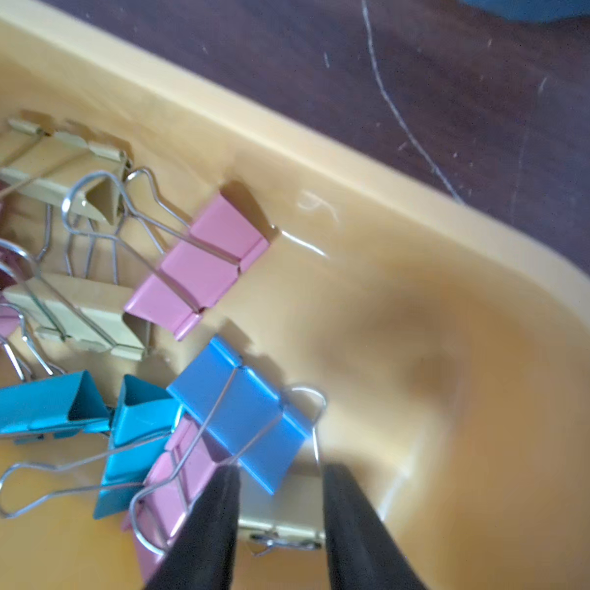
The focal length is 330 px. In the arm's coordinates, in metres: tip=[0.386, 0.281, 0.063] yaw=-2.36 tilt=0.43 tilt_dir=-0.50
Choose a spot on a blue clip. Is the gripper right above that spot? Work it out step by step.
Blue clip: pixel (239, 414)
Where the gripper would land: (279, 434)
Error right in the image ~ -0.015 m
Error up in the image ~ 0.008 m
Image right, in the arm's axes = (cos(yaw), sin(yaw)) = (cos(-2.36), sin(-2.36)) = (-0.710, -0.704)
Image up, in the arm's axes = (-sin(yaw), cos(yaw)) = (0.704, -0.710)
Move = error right * image right + error up * image up = -0.015 * (-0.710, -0.704) + 0.008 * (0.704, -0.710) = (0.016, 0.005) m
New position = tip + move = (0.386, 0.281) + (0.016, 0.005) = (0.402, 0.286) m
Length of the move = sqrt(0.016**2 + 0.005**2) = 0.017 m
Lined up (within 0.02 m)? 0.017 < 0.02, so yes
